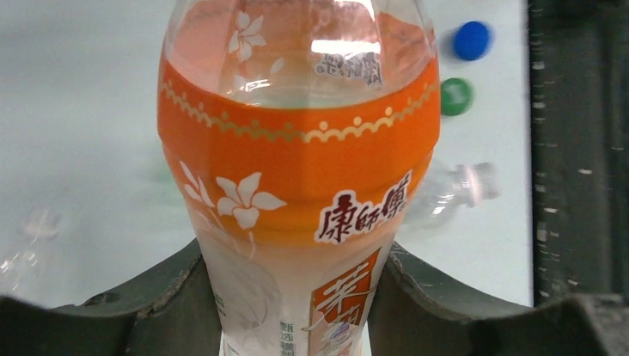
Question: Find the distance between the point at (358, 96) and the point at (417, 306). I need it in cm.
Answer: 4.1 centimetres

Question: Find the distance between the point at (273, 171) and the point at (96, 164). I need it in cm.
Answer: 39.0 centimetres

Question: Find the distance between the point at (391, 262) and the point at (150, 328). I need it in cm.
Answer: 6.1 centimetres

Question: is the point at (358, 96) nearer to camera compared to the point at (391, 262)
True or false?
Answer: true

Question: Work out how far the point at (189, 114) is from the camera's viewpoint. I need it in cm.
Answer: 6.4 centimetres

